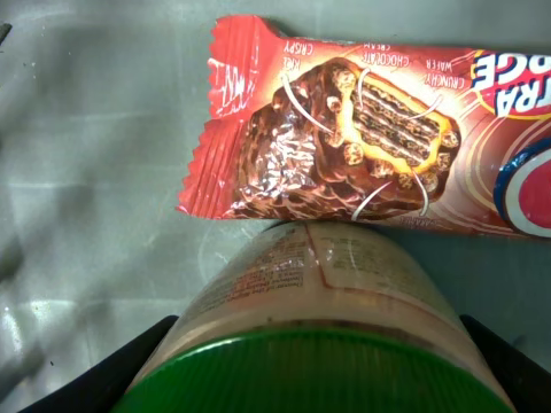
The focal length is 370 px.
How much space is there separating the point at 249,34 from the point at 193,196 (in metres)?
0.044

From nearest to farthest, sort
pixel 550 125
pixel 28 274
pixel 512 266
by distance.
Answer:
1. pixel 550 125
2. pixel 512 266
3. pixel 28 274

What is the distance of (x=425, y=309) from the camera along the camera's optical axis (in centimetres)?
7.1

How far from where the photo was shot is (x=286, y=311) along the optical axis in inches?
2.50

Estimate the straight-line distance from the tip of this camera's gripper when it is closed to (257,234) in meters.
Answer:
0.033

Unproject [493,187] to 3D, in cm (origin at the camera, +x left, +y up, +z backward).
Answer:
(-5.0, 0.4, -8.1)

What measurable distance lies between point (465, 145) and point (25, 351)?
14.9cm

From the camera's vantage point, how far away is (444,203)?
85 millimetres

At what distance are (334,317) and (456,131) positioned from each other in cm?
5.2

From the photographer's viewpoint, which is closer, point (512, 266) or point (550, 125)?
point (550, 125)

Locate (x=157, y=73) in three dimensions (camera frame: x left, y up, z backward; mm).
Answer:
(32, 37, -106)

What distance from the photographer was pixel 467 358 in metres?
0.060

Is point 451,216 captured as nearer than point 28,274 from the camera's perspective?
Yes

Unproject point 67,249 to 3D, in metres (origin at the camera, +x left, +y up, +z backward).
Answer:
(0.064, -0.013, -0.122)

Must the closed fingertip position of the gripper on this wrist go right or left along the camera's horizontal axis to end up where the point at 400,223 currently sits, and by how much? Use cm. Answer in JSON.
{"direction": "right", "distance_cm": 2.3}

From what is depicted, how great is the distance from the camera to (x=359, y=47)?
0.278 feet

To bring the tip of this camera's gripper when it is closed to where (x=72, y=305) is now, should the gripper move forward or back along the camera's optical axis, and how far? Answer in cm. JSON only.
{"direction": "forward", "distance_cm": 3.1}

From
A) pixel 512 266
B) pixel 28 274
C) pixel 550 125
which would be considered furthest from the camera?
pixel 28 274

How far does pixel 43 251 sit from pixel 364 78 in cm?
11.0

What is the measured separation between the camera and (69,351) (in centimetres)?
12.9

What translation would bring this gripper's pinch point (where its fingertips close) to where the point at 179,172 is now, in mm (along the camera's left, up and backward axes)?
(36, 44, -16)

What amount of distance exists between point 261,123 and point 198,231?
4.0 cm

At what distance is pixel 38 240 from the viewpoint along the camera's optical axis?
0.122 m

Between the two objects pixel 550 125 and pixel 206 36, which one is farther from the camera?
pixel 206 36

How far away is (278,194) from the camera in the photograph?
0.303 ft

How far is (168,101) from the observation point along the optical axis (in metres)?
0.108

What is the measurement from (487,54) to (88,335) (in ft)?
0.462
